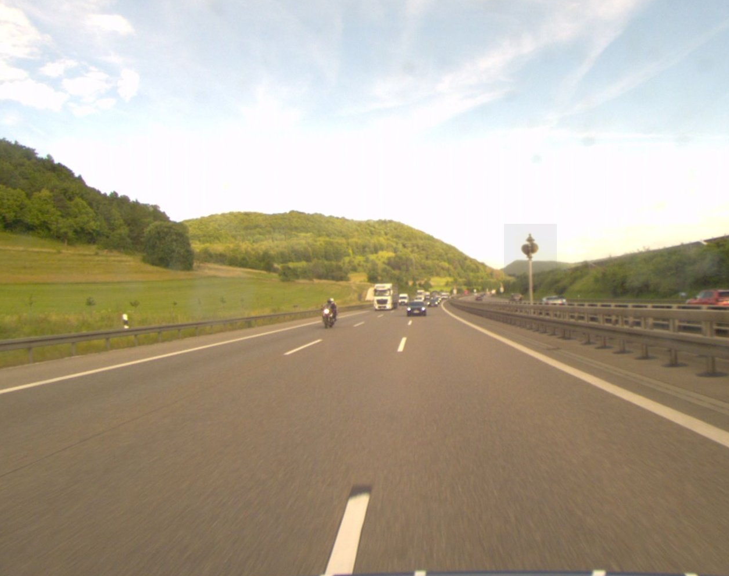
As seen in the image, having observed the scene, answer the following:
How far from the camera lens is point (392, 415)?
761cm

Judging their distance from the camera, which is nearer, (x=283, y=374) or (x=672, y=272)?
(x=283, y=374)

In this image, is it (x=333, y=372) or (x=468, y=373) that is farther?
(x=333, y=372)

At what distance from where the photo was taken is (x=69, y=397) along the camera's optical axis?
10.6 meters

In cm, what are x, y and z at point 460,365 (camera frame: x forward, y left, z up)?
(1267, -243, -190)

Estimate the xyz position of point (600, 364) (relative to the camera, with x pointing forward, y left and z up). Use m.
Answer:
(11.64, -5.50, -1.78)

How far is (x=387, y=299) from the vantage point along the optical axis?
253ft

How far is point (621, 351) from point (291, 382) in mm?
8680

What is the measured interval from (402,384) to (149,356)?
11.2 m

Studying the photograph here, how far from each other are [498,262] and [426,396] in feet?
59.3

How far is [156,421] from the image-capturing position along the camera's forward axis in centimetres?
804

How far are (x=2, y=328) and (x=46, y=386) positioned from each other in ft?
38.2

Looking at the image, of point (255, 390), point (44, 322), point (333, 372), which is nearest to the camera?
point (255, 390)

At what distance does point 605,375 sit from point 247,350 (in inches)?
500

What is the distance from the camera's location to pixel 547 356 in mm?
13816

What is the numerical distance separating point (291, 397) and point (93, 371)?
7.75 metres

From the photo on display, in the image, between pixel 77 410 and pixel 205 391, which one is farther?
pixel 205 391

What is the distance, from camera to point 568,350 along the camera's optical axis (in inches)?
588

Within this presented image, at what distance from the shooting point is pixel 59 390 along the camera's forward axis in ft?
38.2

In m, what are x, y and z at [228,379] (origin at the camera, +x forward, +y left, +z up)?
(12.04, 2.90, -2.05)

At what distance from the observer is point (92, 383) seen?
41.0 feet

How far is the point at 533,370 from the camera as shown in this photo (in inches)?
448

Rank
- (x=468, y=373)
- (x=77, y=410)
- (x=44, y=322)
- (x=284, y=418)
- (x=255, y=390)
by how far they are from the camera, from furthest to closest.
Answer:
(x=44, y=322) > (x=468, y=373) > (x=255, y=390) > (x=77, y=410) > (x=284, y=418)
